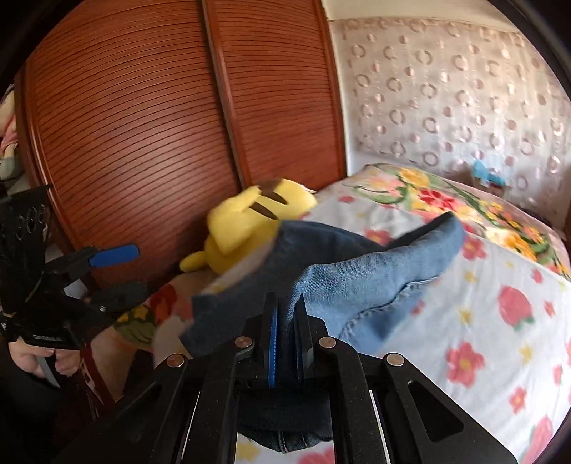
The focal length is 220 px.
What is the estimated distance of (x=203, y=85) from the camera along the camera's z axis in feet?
1.885

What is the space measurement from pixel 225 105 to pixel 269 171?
1.086 ft

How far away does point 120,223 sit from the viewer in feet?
1.847

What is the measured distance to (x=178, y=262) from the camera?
76.2cm

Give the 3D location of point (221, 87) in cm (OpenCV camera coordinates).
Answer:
(-21.3, -54.4, 60.6)

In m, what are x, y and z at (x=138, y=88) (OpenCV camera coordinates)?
(-0.436, -0.475, 0.437)

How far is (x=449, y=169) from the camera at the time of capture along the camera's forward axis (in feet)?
4.657

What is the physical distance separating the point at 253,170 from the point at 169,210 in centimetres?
34.7

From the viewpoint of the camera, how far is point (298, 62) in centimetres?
75.3

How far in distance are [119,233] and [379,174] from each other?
133.4cm

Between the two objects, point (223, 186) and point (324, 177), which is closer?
point (223, 186)

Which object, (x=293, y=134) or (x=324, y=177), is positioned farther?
(x=324, y=177)

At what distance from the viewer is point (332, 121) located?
3.419 ft

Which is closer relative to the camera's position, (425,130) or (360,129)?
(425,130)

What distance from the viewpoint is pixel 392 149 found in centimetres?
174.0

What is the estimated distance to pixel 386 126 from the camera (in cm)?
164.8

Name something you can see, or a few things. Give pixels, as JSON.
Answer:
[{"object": "jeans", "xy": [374, 275]}, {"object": "flowered bedspread", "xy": [481, 321]}]

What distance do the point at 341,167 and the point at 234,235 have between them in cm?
89.1
